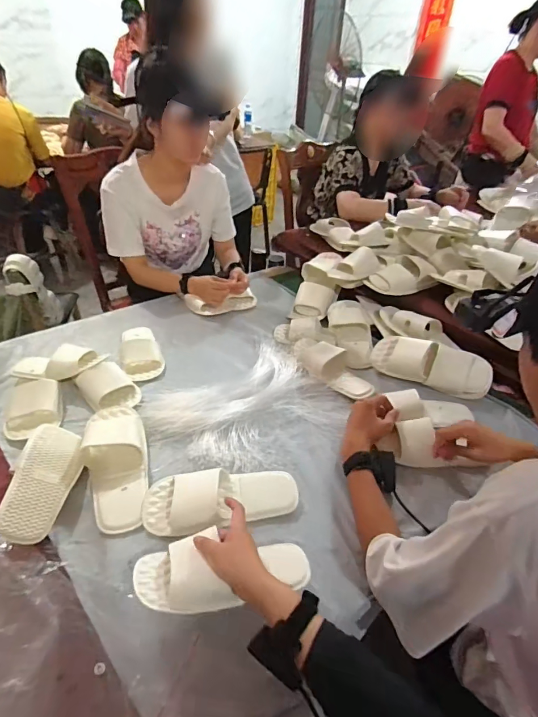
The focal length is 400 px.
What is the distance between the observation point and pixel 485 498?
1.349ft

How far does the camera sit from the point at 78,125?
1963 millimetres

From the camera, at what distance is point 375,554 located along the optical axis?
530mm

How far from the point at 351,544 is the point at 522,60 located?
6.194ft

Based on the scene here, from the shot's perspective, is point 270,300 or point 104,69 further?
point 104,69

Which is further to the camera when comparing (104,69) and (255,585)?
(104,69)

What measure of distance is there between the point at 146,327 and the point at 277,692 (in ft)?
2.680

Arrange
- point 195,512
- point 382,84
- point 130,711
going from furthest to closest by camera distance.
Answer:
1. point 382,84
2. point 195,512
3. point 130,711

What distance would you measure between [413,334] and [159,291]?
2.476 feet

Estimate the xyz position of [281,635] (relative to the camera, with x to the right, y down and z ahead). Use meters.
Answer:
(0.014, 0.325, 0.450)

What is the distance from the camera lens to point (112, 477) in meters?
0.673

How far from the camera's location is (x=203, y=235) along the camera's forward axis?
125.0 centimetres

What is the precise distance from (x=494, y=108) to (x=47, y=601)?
2111 mm

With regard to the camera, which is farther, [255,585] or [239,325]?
[239,325]

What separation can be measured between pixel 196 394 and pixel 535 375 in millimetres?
597

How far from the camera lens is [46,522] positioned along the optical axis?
58.3cm

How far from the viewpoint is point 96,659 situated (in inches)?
18.95

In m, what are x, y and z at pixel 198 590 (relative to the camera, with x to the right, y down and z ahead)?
(-0.087, 0.289, 0.480)

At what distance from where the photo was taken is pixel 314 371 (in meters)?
0.903

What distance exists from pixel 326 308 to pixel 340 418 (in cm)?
38.5

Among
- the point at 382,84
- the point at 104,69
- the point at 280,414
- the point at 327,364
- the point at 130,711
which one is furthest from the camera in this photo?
the point at 104,69

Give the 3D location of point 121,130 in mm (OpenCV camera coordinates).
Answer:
(-458, -706, 1285)

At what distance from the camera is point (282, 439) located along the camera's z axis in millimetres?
766
